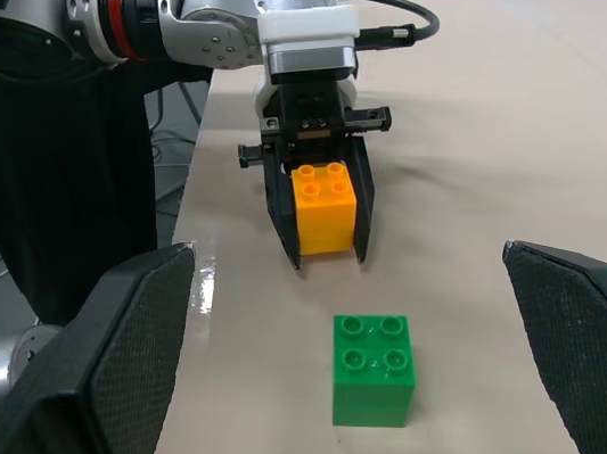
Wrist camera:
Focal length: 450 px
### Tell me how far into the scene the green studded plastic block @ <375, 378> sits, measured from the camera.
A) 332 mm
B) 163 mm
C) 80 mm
B)

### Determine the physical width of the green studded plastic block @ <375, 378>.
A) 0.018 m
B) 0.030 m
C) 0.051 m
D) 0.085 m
B)

